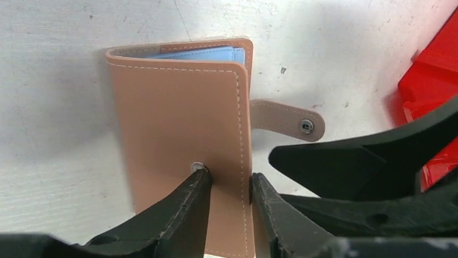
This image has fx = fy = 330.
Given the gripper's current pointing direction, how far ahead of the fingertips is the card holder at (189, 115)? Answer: 0.015 m or so.
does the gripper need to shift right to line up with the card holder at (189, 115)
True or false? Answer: False
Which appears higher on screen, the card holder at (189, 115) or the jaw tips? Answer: The card holder at (189, 115) is higher in the 2D image.
